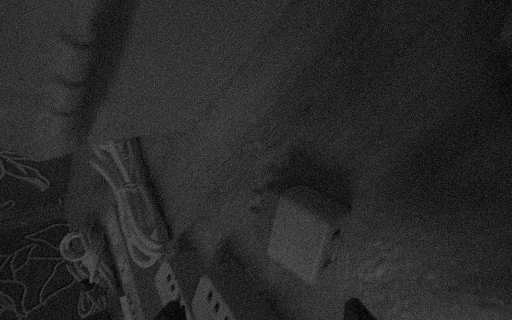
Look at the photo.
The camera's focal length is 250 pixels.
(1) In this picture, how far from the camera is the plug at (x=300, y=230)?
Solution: The depth of the plug at (x=300, y=230) is 13.0 cm.
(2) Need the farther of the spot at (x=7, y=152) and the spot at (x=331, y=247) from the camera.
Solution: Ranking the spot at (x=7, y=152) and the spot at (x=331, y=247) by depth, the farther comes out as the spot at (x=7, y=152).
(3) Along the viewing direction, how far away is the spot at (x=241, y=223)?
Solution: The scene depth at the spot at (x=241, y=223) is 20.2 cm.
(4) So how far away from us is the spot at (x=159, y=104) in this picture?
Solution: The spot at (x=159, y=104) appears at a camera distance of 16.9 cm.
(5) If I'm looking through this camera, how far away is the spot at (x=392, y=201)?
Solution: The depth of the spot at (x=392, y=201) is 12.1 cm.
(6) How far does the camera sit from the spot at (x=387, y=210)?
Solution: The camera sees the spot at (x=387, y=210) at a depth of 12.3 cm.
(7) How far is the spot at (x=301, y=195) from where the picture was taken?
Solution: The photo places the spot at (x=301, y=195) at a depth of 13.7 cm.
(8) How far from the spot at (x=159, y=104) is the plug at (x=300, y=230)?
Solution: The plug at (x=300, y=230) and the spot at (x=159, y=104) sit about 11.9 cm from each other.
